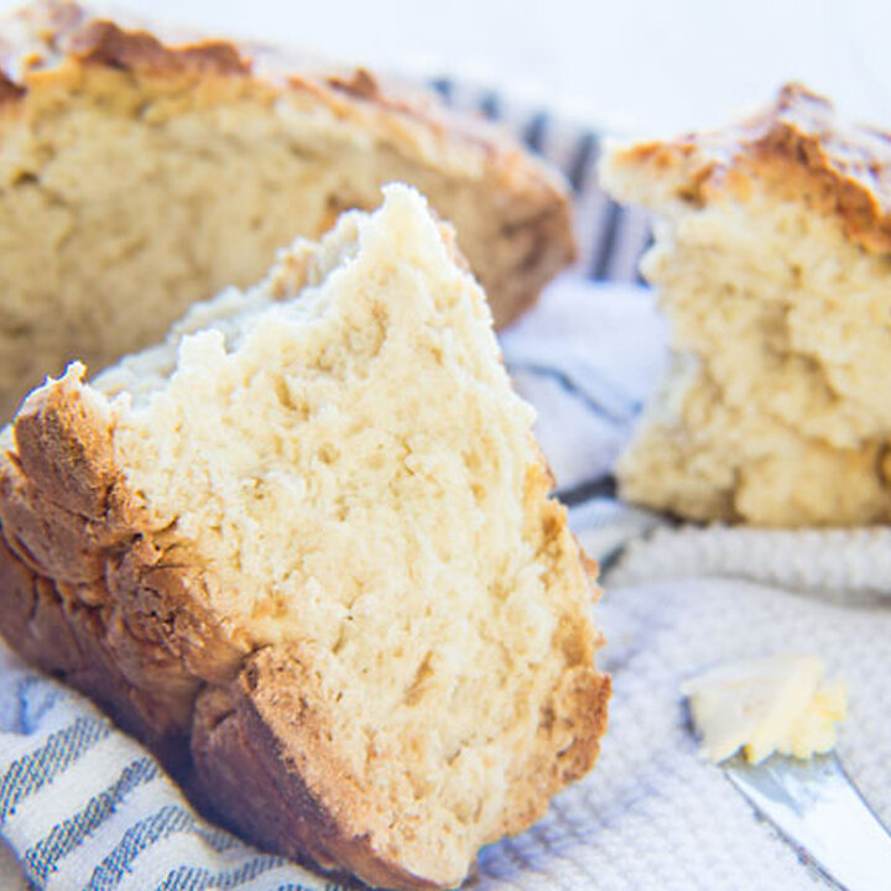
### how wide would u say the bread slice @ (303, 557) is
roughly 9.3 cm

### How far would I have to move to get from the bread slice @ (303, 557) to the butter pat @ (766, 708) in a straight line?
roughly 8.5 cm

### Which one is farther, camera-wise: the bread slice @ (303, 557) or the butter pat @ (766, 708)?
the butter pat

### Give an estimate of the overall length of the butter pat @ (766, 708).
roughly 2.6 cm

